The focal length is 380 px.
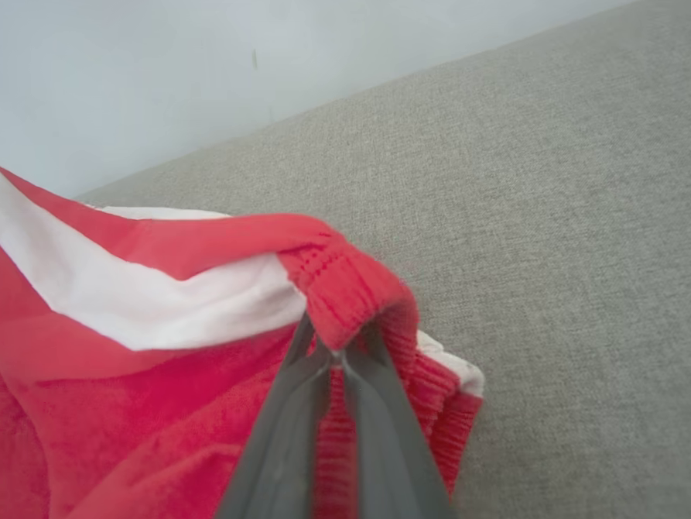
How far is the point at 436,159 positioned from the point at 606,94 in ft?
0.288

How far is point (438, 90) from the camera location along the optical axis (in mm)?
245

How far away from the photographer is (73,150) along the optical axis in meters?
0.501

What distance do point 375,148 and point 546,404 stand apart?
162 millimetres

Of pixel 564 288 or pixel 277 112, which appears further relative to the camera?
pixel 277 112

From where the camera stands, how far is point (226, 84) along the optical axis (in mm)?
439

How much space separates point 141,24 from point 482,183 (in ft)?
1.316

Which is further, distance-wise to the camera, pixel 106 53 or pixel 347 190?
pixel 106 53

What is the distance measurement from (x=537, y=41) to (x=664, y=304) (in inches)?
8.11

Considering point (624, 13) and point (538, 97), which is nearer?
point (538, 97)

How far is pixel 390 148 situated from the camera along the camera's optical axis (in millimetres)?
217

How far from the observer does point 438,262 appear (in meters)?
0.153

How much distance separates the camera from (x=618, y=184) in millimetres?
150

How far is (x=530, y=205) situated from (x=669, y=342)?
0.234 ft

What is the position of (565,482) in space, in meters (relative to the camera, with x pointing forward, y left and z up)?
(0.096, -0.060, -0.061)

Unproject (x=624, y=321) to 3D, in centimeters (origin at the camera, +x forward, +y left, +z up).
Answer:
(11.6, -8.9, -2.0)

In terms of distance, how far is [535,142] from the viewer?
0.181 m

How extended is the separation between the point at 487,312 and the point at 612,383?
0.141 feet

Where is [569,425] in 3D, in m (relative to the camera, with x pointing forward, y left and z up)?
(0.103, -0.065, -0.048)

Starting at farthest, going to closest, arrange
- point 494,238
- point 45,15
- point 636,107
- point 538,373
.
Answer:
point 45,15
point 636,107
point 494,238
point 538,373

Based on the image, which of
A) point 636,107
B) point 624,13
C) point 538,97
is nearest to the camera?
point 636,107

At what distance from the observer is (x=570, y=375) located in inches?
4.39

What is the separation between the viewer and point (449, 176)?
0.184 m
